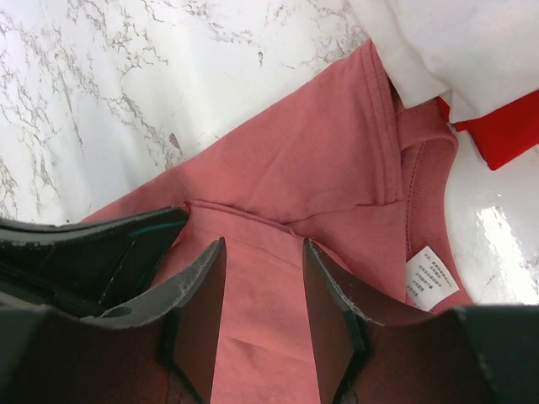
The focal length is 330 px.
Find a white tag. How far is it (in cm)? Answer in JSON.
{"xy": [429, 281], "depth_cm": 17.0}
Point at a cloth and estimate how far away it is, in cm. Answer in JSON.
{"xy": [339, 167], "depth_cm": 17.8}
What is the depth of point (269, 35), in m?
0.214
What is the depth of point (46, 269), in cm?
18.3
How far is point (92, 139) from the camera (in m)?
0.307
